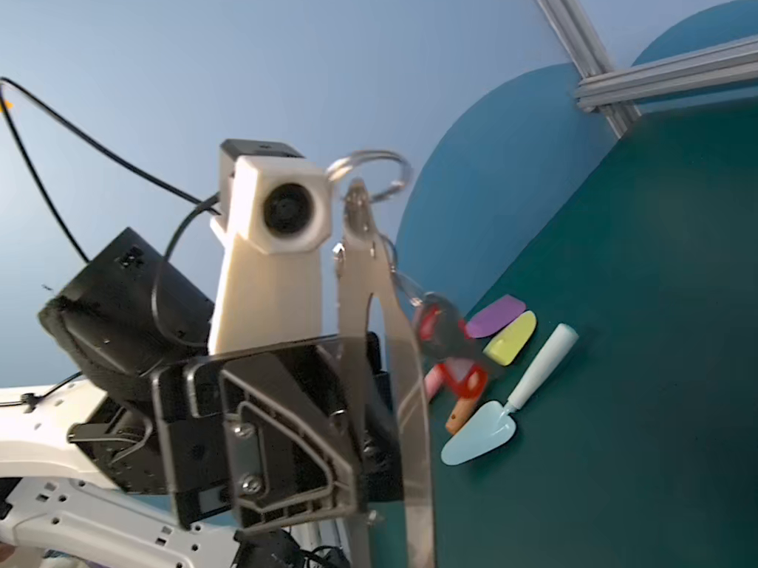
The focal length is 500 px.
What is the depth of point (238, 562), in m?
0.47
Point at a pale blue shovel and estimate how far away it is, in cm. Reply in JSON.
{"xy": [489, 428], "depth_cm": 56.7}
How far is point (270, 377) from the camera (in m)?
0.19
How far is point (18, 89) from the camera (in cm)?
59.2
